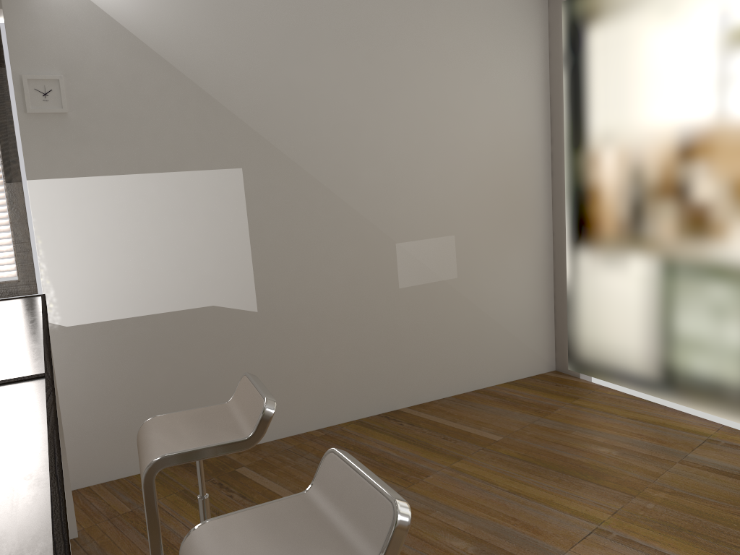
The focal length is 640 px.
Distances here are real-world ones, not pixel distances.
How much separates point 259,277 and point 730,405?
2811mm

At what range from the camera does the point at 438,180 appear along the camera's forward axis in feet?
14.0

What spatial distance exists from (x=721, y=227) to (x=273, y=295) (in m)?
2.58

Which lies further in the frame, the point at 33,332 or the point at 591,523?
the point at 591,523

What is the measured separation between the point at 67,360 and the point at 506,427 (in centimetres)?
252

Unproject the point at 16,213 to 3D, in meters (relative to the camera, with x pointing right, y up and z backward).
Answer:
(-1.87, 0.34, -3.40)

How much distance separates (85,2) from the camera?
3.21 m

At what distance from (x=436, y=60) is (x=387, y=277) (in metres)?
1.45

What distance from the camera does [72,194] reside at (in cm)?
327

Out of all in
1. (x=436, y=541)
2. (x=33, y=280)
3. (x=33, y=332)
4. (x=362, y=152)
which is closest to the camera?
(x=33, y=332)

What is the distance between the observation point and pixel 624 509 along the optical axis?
289 cm

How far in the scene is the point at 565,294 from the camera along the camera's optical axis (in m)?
4.75

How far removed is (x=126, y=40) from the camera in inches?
131

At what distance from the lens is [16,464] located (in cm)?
100

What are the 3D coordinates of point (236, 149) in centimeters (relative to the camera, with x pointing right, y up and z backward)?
(-76, 72, -364)

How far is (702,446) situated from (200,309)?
286 centimetres

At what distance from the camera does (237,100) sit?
142 inches

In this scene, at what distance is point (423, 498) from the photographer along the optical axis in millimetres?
3102

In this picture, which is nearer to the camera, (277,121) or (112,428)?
(112,428)

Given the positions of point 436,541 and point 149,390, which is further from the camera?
point 149,390

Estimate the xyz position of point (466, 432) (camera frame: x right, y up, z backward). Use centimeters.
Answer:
(58, -93, -386)

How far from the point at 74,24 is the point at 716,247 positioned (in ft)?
11.9

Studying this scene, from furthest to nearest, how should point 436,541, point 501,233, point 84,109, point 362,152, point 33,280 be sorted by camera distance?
point 501,233
point 362,152
point 33,280
point 84,109
point 436,541
